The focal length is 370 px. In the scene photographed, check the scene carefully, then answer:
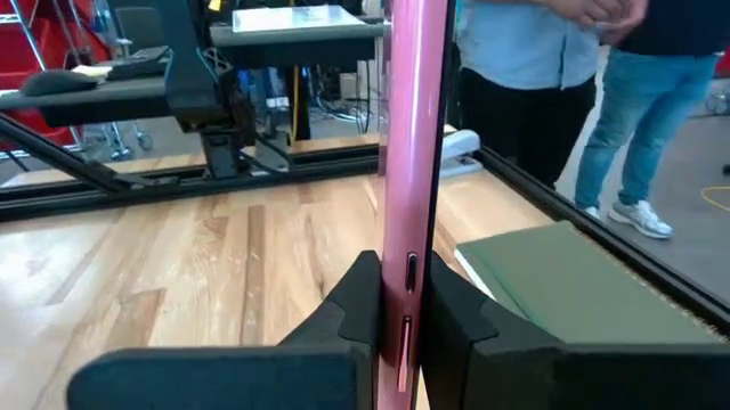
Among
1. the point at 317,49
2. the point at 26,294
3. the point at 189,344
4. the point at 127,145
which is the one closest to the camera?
the point at 189,344

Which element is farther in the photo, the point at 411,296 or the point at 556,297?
the point at 556,297

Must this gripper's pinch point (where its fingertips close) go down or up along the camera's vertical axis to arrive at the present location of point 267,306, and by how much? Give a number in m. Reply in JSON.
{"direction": "down", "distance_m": 0.069}

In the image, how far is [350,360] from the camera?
0.110ft

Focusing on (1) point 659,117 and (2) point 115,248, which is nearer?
(2) point 115,248

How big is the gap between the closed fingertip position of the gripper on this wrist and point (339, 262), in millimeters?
258

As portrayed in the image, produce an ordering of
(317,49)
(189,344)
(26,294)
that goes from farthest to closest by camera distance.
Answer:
1. (317,49)
2. (26,294)
3. (189,344)

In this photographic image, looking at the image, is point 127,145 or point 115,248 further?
point 127,145

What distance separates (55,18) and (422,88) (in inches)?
116.11

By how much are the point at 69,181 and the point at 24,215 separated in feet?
0.231

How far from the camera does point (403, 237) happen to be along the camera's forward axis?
8.0 cm

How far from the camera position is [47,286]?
34.6 cm

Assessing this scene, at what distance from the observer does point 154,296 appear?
330 mm

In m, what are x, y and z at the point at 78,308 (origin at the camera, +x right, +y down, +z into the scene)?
(-0.248, 0.091, 0.319)

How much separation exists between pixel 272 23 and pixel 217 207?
546 millimetres

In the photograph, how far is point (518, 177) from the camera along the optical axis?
0.480 meters

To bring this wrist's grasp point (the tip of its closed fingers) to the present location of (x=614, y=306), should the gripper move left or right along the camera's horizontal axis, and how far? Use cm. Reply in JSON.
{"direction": "right", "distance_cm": 18.1}

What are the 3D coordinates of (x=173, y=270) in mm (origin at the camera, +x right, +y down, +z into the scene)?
(-186, 65, 362)

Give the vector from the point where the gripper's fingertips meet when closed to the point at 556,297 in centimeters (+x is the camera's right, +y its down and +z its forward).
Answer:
(14.3, 5.6, 18.2)

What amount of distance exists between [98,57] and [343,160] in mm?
2854

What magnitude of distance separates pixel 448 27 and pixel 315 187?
1.475ft

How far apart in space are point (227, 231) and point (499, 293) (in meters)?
0.294

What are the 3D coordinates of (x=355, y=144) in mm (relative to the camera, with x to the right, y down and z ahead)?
(-13, -102, 624)

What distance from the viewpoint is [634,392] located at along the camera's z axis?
1.38 inches

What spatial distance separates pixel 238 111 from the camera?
48.5cm

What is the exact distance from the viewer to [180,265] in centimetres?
36.7

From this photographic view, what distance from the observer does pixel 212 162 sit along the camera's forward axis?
1.626ft
